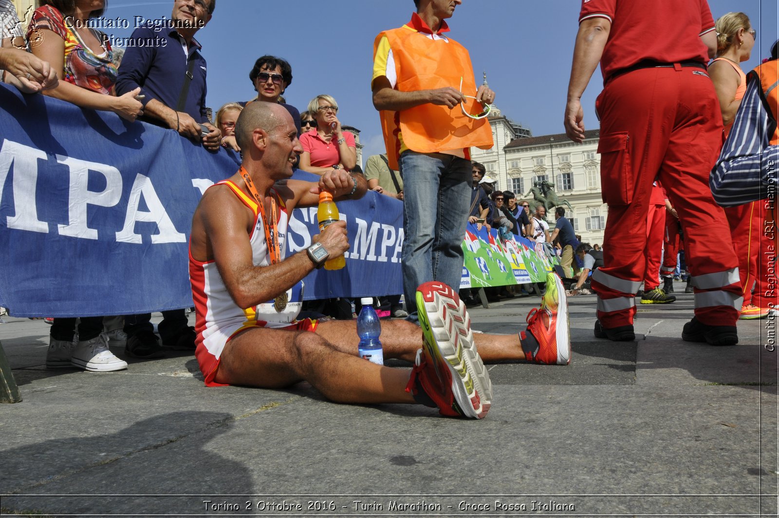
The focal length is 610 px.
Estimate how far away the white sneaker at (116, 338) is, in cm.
522.7
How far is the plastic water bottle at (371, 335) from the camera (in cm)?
304.9
